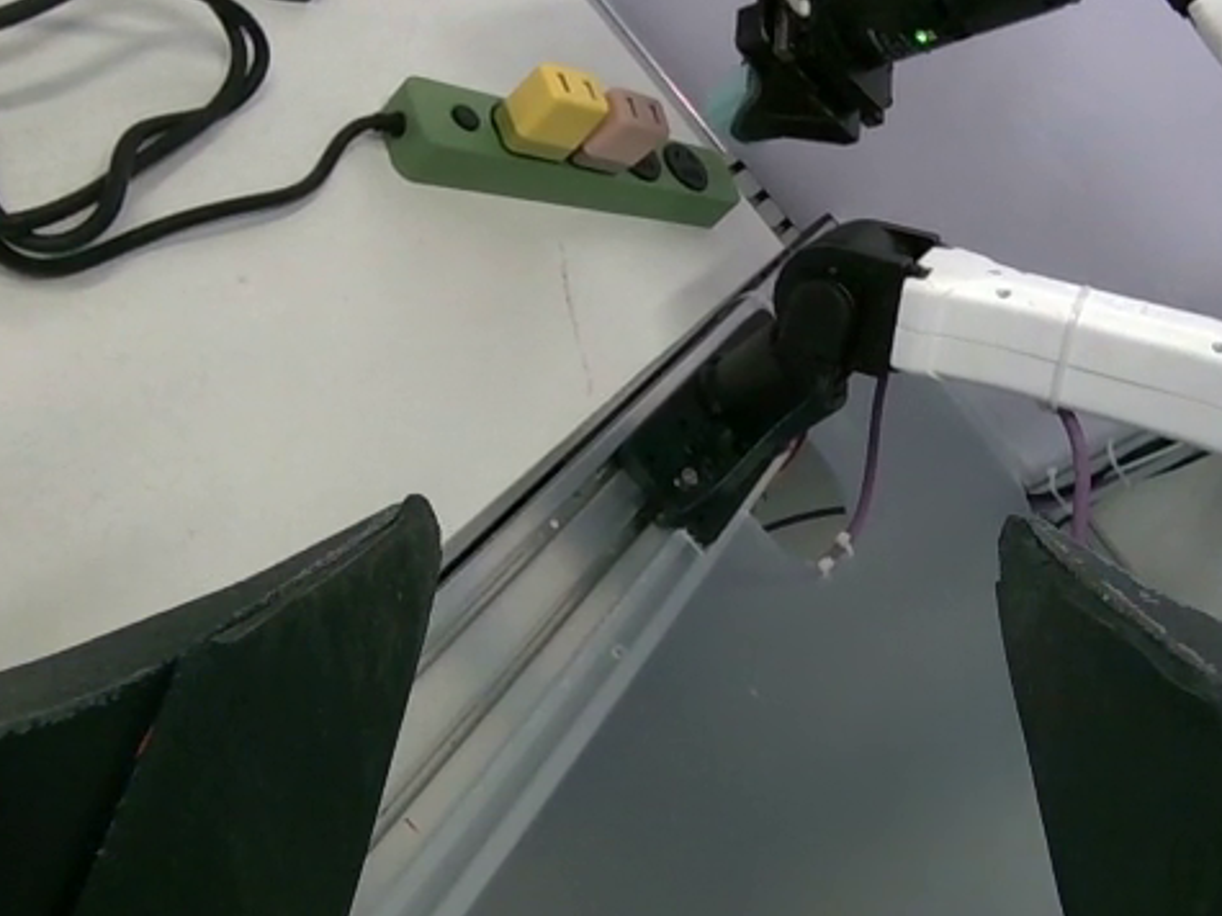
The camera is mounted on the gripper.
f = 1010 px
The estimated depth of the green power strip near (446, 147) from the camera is 499 millimetres.
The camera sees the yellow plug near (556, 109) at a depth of 510 millimetres.
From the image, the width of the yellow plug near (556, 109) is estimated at 55 millimetres.
